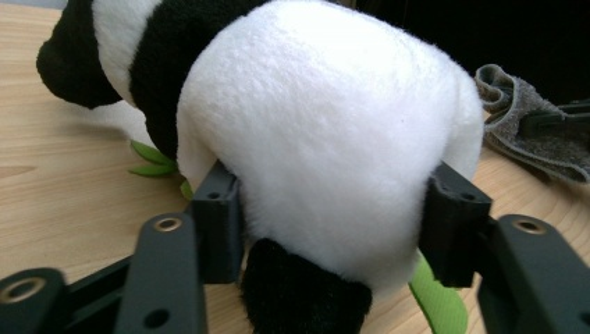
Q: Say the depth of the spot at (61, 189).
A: That's 6.2 inches.
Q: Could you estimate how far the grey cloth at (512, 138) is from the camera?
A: Around 14.4 inches.
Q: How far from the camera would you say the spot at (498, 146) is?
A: The depth is 14.9 inches.
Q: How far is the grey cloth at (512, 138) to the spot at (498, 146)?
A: 0.7 inches
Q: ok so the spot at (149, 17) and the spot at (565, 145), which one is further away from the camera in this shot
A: The spot at (565, 145), it's more distant.
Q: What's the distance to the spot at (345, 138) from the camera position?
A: The spot at (345, 138) sits about 3.0 inches away.
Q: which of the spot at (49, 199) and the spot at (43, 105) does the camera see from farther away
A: Farther: the spot at (43, 105)
